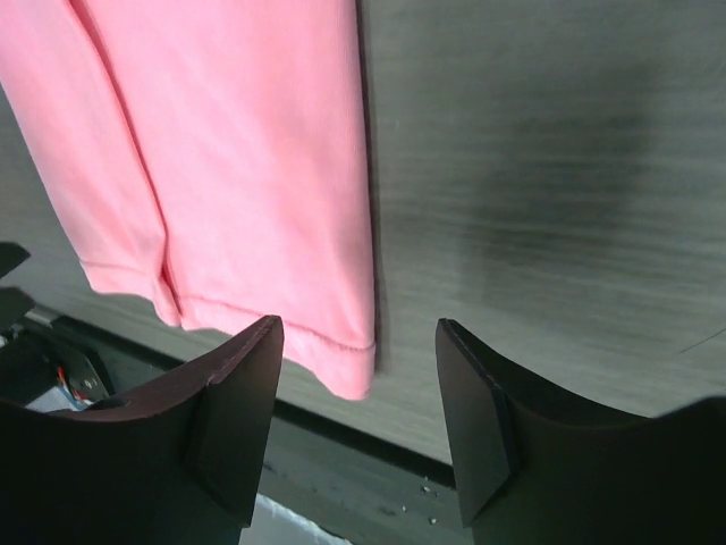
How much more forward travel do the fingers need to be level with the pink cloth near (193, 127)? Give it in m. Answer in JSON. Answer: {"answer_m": 0.083}
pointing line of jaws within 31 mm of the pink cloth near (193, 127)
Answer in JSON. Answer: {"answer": false}
